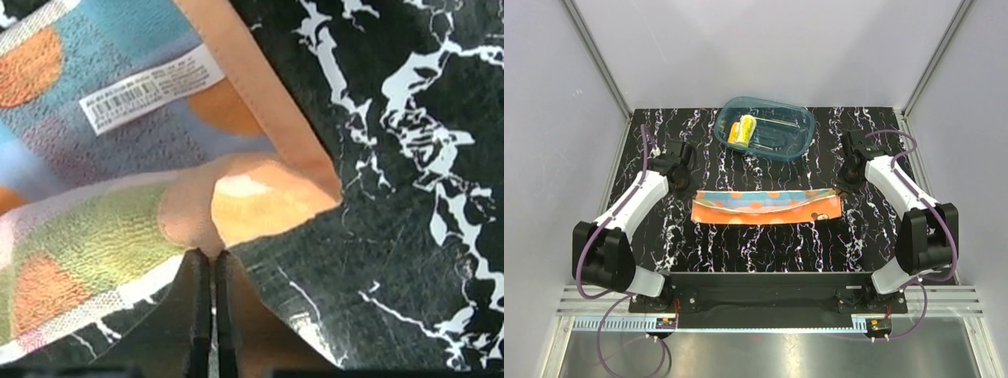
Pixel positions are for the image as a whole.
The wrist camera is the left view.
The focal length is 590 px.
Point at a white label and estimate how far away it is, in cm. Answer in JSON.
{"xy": [150, 90], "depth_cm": 22.6}
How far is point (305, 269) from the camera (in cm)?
26.4
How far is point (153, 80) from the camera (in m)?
0.224
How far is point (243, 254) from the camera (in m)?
0.263
